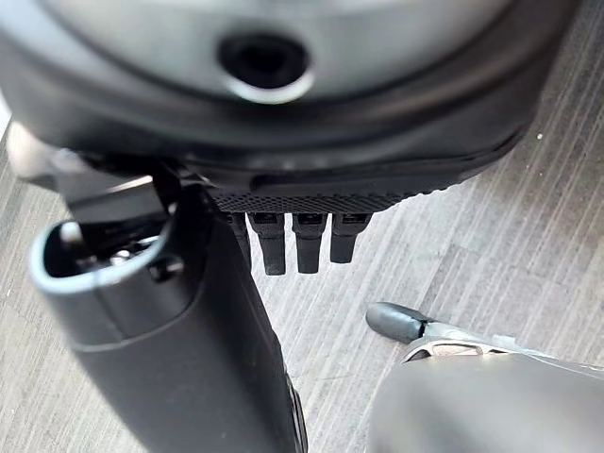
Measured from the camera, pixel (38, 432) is 74.9 centimeters away.
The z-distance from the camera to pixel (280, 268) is 17.4 centimeters.
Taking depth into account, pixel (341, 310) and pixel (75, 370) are 69.2 centimeters apart.
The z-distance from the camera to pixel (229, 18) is 3.7 centimeters.
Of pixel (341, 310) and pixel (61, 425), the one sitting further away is pixel (61, 425).
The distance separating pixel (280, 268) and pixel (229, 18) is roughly 14.5 centimeters.
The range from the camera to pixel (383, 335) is 56.5 centimeters.
